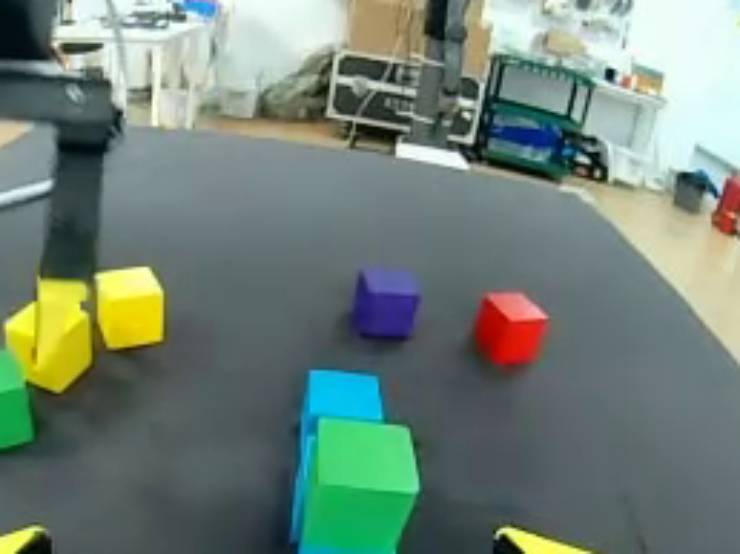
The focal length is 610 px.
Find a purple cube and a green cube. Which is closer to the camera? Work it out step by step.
Purple cube: at (388, 299), depth ≈ 33.8 cm
Green cube: at (359, 480), depth ≈ 16.8 cm
Depths: 16.8 < 33.8
Closer to the camera: green cube
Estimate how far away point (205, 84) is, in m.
3.80
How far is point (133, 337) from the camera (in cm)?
30.7
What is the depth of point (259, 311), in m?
0.36
